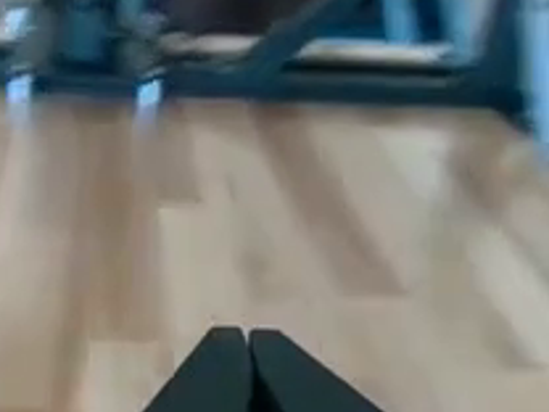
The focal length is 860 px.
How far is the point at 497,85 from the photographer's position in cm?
79.5

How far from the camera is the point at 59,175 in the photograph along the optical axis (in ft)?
1.88

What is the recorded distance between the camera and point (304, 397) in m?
0.09

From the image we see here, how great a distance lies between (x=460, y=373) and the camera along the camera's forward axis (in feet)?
1.42

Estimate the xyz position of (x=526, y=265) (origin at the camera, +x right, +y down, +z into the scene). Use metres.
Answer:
(0.152, 0.037, 0.543)

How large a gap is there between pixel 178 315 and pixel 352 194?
0.667 feet

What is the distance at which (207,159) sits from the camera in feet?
2.06

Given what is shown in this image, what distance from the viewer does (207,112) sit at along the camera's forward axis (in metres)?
0.71

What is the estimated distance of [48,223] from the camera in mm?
512

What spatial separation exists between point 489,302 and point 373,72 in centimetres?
34.7

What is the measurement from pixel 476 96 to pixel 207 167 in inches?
11.88

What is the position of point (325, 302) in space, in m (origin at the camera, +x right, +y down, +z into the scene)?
(0.027, 0.053, 0.474)

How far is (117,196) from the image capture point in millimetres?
556

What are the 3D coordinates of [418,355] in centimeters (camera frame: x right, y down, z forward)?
(7.1, 7.6, 44.2)

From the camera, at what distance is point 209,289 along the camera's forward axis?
472 mm

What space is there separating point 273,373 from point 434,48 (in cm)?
76.1
